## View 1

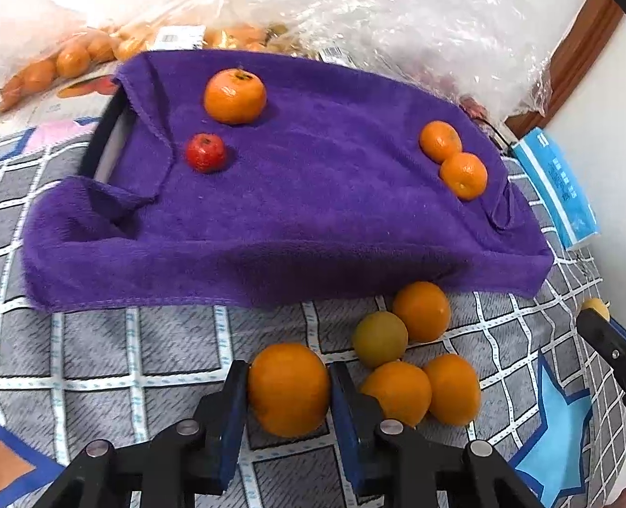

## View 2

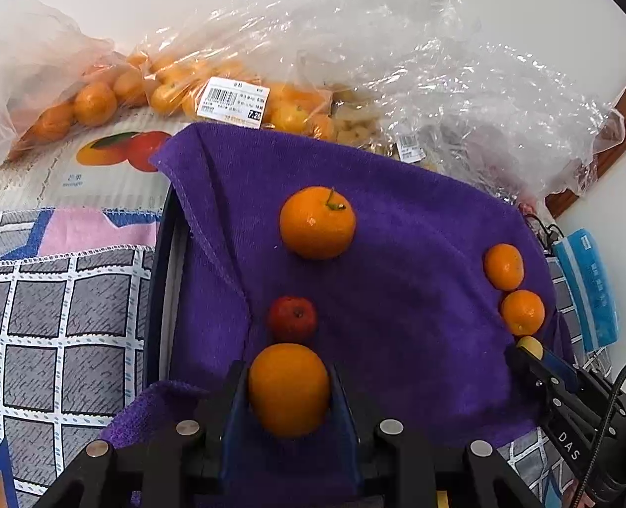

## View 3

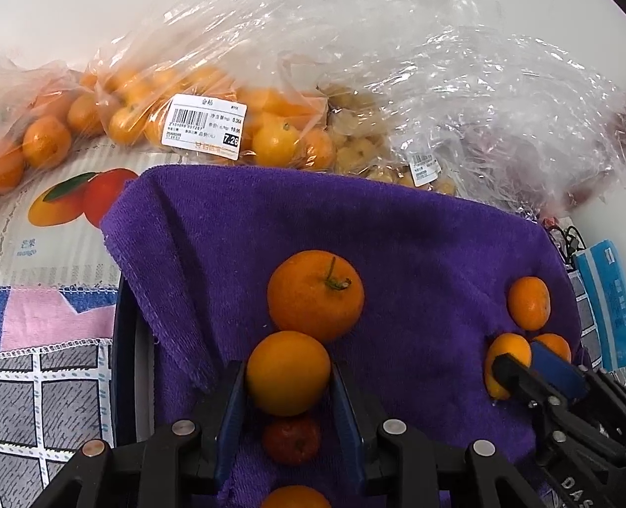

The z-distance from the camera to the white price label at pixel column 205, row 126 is seventeen centimetres.
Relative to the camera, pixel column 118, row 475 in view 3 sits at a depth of five centimetres.
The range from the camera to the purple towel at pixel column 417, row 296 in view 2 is twenty centimetres.
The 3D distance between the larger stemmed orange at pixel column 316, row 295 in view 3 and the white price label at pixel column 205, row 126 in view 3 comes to thirteen centimetres.
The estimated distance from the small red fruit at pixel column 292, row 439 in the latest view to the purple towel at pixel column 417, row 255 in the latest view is fourteen centimetres.
